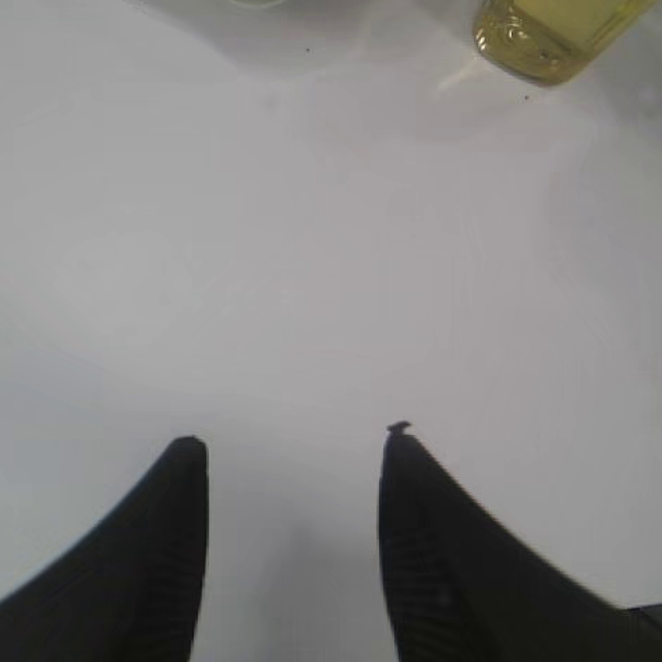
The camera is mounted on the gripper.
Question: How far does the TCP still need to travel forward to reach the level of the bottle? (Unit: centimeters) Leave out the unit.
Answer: 25.9

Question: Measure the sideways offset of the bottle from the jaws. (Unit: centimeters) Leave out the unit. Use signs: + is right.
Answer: 12.2

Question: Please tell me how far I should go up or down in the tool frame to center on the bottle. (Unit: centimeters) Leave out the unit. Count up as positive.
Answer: 7.4

